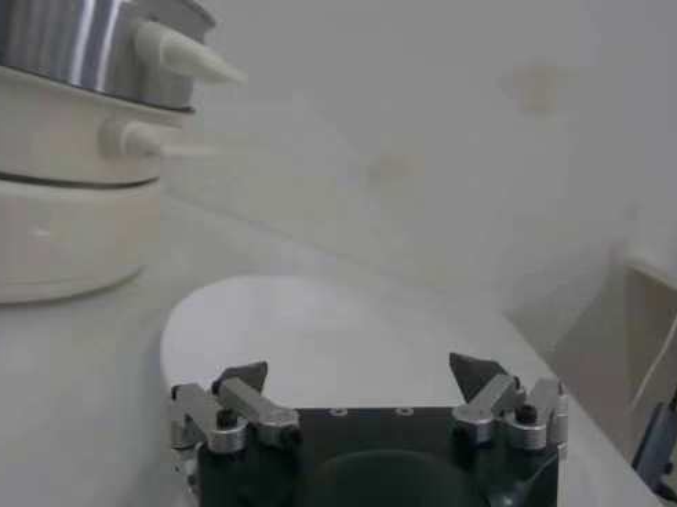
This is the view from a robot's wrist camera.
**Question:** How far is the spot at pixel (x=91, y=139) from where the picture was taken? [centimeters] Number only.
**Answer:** 28.0

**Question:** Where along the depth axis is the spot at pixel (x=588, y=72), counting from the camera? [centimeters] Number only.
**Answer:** 63.5

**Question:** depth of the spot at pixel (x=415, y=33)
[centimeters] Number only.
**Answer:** 62.3

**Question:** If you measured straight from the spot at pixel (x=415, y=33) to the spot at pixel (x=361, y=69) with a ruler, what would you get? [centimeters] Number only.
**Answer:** 8.6

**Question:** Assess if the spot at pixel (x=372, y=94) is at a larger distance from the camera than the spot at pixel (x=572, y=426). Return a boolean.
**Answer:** true

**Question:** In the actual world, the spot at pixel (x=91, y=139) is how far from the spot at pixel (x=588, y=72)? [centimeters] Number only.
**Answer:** 64.2

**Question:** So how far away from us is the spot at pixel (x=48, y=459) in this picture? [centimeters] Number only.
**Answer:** 20.8

